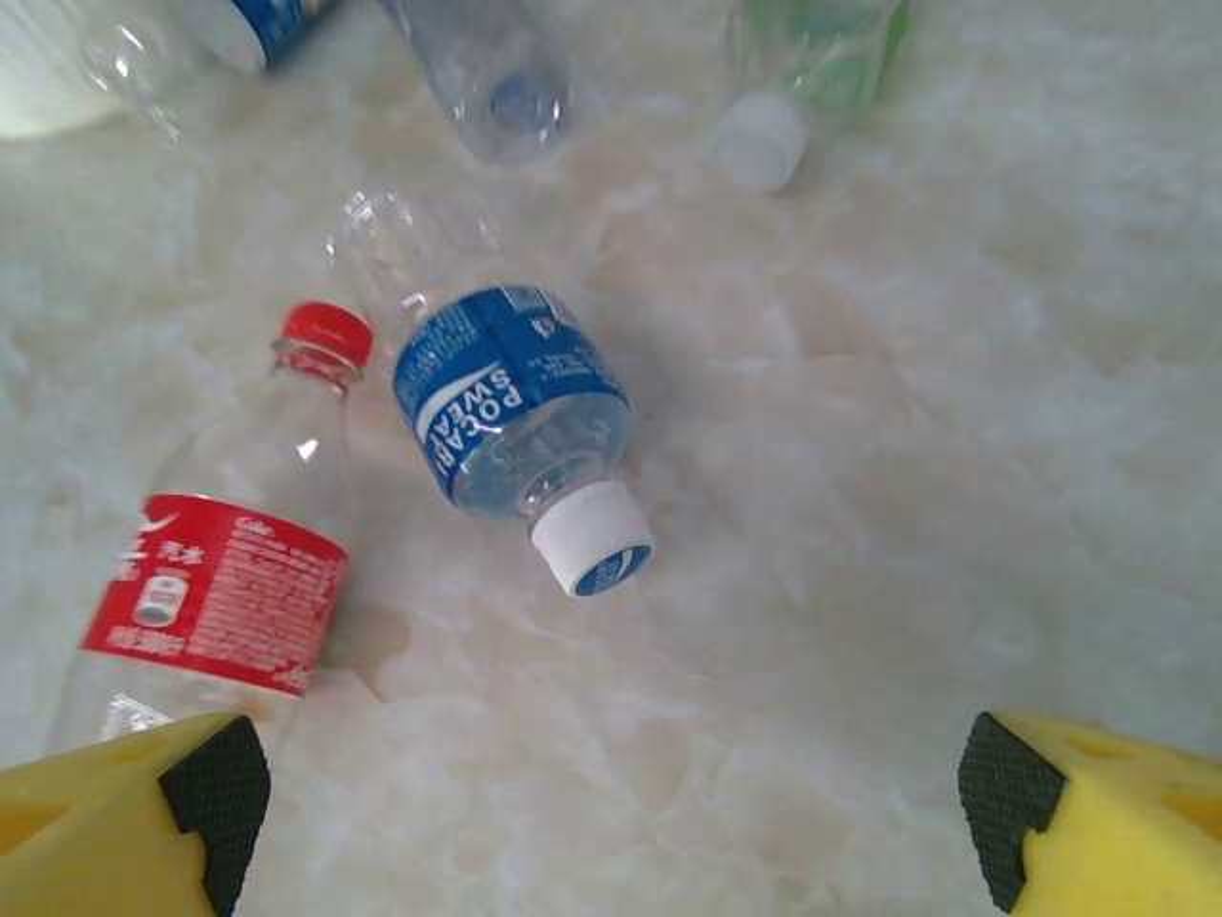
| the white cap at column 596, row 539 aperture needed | 0.029 meters. |
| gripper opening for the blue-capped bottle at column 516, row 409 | 0.060 meters. |
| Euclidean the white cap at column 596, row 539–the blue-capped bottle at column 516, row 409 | 0.041 meters. |
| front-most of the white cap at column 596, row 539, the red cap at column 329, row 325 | The white cap. |
